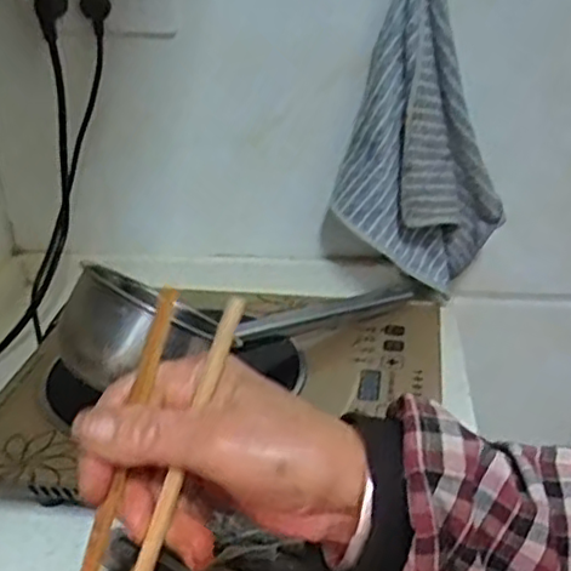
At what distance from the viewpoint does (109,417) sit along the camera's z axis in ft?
0.988

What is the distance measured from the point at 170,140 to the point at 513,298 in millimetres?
511

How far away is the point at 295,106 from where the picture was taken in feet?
3.153

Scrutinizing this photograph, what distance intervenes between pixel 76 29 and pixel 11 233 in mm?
307

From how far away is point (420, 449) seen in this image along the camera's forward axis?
0.291 metres

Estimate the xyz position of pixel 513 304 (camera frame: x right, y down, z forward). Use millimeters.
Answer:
(322, 28, 1055)

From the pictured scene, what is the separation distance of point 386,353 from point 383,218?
217 millimetres

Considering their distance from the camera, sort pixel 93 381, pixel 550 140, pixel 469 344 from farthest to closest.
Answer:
pixel 469 344
pixel 550 140
pixel 93 381

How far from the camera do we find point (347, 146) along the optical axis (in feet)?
3.146

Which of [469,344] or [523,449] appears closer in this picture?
[523,449]

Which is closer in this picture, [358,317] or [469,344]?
[358,317]

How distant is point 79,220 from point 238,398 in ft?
2.690

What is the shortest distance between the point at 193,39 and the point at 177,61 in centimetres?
3.3

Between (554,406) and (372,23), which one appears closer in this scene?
(372,23)

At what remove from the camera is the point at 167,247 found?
3.465 feet

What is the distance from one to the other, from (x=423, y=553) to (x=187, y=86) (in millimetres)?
791

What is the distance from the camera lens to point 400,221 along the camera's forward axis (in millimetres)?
915

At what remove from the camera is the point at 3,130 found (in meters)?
1.017

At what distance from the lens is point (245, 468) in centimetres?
28.7

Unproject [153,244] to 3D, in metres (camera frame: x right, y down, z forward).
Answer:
(-0.179, -0.054, 1.052)

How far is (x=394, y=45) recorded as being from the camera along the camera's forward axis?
89.3cm

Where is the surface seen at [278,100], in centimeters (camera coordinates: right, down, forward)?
(-0.8, -22.7, 96.4)

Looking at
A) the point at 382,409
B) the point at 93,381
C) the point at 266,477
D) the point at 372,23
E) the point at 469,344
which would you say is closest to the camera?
the point at 266,477
